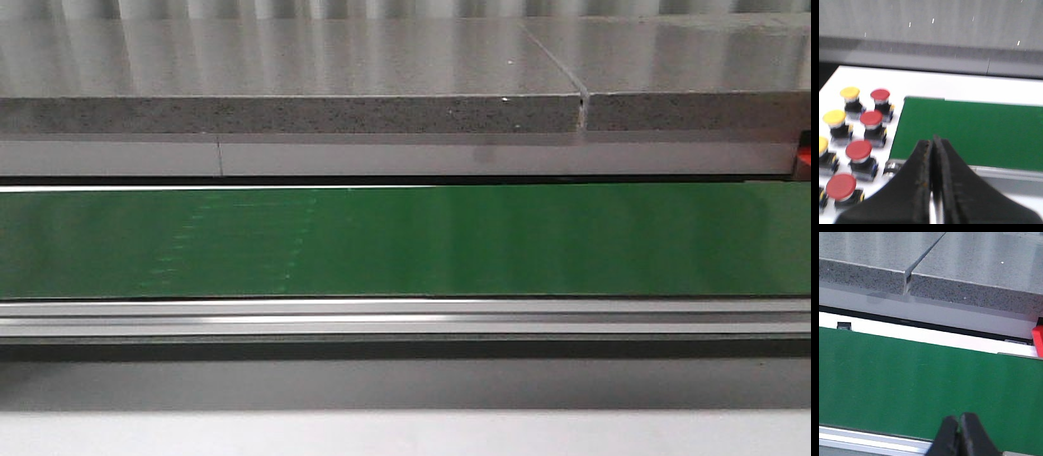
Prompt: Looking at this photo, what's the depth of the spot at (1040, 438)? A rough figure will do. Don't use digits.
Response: twenty-five centimetres

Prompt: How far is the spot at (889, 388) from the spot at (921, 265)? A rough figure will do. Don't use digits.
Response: thirty-two centimetres

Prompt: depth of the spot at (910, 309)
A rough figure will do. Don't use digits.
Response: fifty-six centimetres

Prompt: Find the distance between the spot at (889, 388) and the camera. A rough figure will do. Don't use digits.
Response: thirty centimetres

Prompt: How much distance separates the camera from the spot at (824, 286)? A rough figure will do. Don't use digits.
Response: fifty-five centimetres

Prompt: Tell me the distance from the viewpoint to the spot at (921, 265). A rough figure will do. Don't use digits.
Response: fifty-six centimetres

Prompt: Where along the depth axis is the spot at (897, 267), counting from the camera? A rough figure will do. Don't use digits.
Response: fifty-four centimetres

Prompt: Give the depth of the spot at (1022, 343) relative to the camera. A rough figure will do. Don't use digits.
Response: fifty-five centimetres

